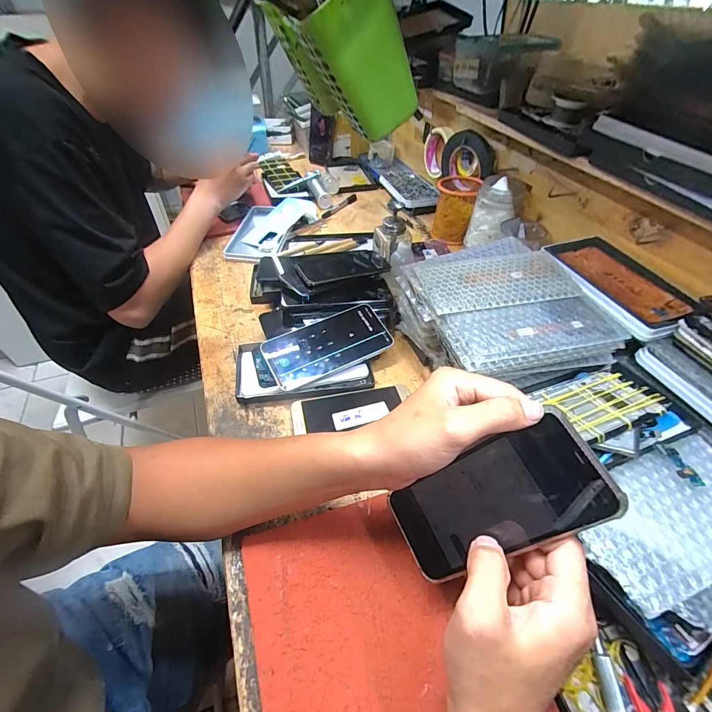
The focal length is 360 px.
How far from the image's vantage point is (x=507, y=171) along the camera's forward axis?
615mm

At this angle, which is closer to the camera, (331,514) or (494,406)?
(494,406)

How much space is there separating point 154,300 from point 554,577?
0.644m

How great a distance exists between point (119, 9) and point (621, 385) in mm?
1135

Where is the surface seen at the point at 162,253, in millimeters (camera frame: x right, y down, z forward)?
(-326, -170, 594)

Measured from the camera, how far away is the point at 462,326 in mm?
379

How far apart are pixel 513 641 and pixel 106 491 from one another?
0.310 metres

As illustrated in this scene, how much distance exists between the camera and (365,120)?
361mm

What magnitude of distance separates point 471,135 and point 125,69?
2.749 ft

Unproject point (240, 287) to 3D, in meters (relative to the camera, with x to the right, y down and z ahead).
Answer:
(-0.196, -0.113, 0.599)

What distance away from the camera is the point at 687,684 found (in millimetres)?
263

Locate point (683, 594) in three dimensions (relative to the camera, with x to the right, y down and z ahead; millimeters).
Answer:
(228, 167, 254)

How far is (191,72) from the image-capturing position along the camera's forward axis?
0.844m

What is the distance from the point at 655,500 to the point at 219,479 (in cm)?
36.2

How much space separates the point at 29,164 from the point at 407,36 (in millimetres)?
642

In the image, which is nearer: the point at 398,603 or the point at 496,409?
the point at 496,409

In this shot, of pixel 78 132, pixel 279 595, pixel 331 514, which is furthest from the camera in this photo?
pixel 78 132

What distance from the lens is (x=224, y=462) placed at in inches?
11.62

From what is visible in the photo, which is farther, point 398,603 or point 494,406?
point 398,603

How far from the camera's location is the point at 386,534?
0.331 metres

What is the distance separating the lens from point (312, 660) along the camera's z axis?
0.263m

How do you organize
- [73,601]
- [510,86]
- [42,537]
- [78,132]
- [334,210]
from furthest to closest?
[334,210], [510,86], [78,132], [73,601], [42,537]

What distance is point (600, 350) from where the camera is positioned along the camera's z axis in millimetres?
380
